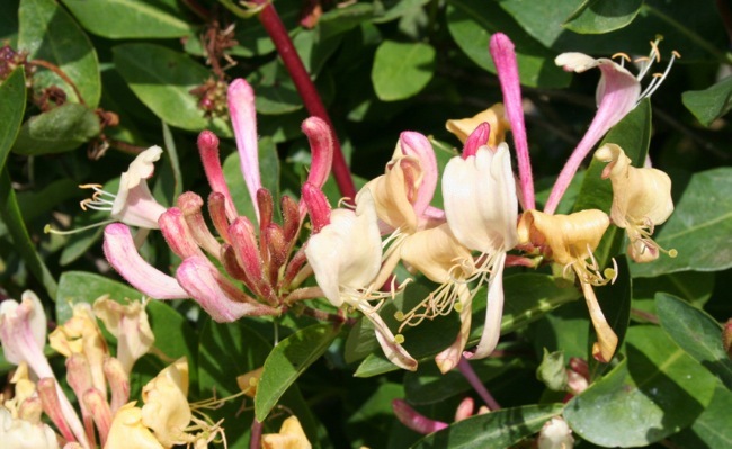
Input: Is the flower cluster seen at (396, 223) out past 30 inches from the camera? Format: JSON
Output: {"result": false}
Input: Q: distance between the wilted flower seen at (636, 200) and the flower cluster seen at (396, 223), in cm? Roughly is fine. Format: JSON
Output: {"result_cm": 5}
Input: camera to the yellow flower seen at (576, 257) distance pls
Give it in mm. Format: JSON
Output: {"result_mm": 343}
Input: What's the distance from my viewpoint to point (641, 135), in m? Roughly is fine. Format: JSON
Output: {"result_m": 0.36}
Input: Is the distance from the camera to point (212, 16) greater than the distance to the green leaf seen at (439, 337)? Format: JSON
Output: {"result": true}
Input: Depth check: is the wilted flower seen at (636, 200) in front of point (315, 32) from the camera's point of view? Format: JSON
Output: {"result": true}
